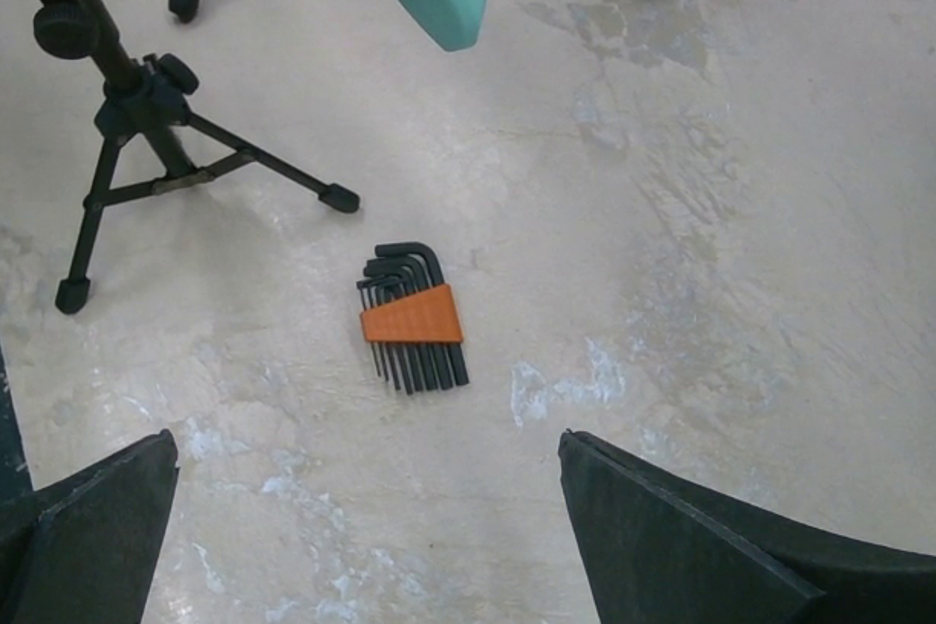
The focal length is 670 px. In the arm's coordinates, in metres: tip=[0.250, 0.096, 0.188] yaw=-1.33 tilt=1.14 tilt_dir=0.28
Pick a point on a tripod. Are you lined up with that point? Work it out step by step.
Tripod: at (152, 84)
Going straight down, the gripper lands at: (398, 515)
Gap right in the picture: about -0.107 m
Gap up in the picture: about 0.183 m
Picture right, in the arm's axes = (cos(yaw), sin(yaw)) = (cos(-1.33), sin(-1.33)) = (0.238, -0.971)
Picture up, in the arm's axes = (-sin(yaw), cos(yaw)) = (0.971, 0.238)
Move = gap right * picture right + gap up * picture up = -0.107 * (0.238, -0.971) + 0.183 * (0.971, 0.238) = (0.152, 0.147) m
Target = tip + move = (0.250, 0.096) + (0.152, 0.147) = (0.402, 0.243) m
Length of the move = sqrt(0.152^2 + 0.147^2) = 0.211 m
Lined up (within 0.02 m)? 0.211 >= 0.02, so no
